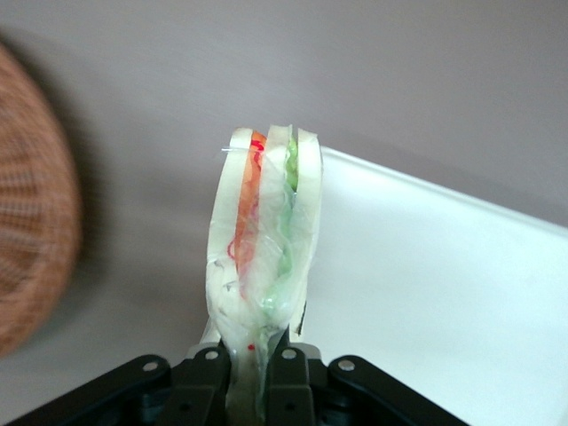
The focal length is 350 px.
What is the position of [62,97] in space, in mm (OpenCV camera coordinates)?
(-176, -94, 268)

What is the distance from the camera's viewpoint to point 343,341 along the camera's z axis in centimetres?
32.7

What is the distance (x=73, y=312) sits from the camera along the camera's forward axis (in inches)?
12.08

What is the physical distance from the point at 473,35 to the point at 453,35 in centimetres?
1.7

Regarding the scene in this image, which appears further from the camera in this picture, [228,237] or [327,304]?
[327,304]

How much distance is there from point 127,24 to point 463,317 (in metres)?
0.385

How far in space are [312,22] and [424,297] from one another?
0.258m

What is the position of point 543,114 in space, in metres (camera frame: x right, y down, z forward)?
(0.218, -0.088, 0.290)

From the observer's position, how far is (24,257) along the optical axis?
0.278 metres

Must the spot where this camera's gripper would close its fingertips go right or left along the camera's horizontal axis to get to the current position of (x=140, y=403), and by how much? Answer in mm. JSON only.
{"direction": "left", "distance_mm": 31}

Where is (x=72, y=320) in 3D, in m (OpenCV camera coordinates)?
(-0.193, 0.093, 0.309)

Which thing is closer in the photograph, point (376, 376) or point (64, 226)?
point (376, 376)

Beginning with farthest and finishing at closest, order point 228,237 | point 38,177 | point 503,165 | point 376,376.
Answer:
point 503,165 > point 38,177 > point 228,237 > point 376,376

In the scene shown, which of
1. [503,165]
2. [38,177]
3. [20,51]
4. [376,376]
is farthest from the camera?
[503,165]

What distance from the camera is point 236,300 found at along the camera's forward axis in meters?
0.129

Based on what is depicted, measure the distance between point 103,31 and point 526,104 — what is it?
0.346m

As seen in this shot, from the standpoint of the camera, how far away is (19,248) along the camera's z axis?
27.9 cm

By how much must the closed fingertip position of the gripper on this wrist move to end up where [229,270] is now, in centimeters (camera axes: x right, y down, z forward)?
(-1.0, -3.2, -3.0)

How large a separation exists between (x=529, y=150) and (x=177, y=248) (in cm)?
31.7

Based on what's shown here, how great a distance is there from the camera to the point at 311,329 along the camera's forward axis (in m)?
0.322

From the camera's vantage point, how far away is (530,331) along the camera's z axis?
0.334 meters

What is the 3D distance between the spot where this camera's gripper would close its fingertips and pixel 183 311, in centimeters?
17.4

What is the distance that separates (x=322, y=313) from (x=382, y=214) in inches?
4.20

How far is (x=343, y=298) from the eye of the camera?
0.317m

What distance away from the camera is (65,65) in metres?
0.264

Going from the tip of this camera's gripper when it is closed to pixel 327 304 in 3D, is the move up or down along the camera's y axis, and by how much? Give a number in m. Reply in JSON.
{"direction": "down", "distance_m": 0.028}

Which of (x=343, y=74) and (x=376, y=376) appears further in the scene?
(x=343, y=74)
